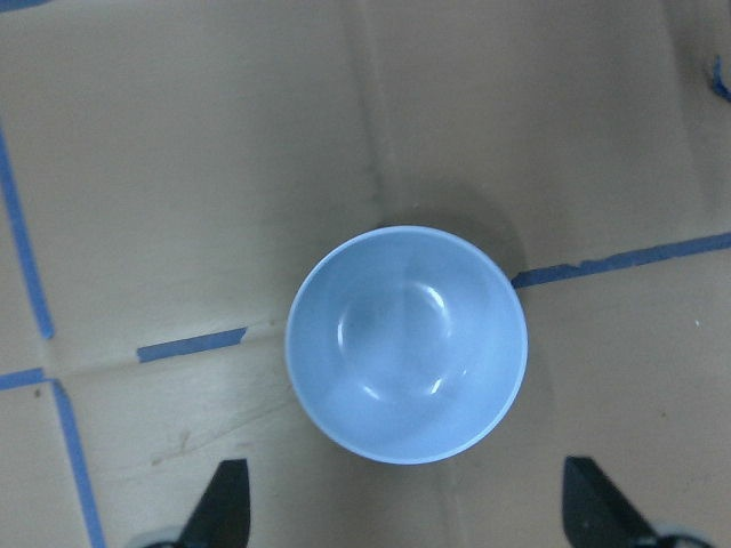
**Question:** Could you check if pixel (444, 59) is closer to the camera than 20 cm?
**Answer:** No.

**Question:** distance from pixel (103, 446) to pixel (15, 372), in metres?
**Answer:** Pixel (15, 372) lies at a distance from pixel (103, 446) of about 0.076 m.

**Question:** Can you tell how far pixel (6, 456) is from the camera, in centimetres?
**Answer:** In this image, the depth of pixel (6, 456) is roughly 35.4 cm.

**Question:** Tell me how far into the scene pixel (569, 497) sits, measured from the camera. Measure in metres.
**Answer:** Pixel (569, 497) has a depth from the camera of 0.142 m.

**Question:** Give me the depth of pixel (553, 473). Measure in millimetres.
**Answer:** Pixel (553, 473) sits 359 mm from the camera.

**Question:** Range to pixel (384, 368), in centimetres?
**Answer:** Pixel (384, 368) lies at roughly 34.8 cm from the camera.

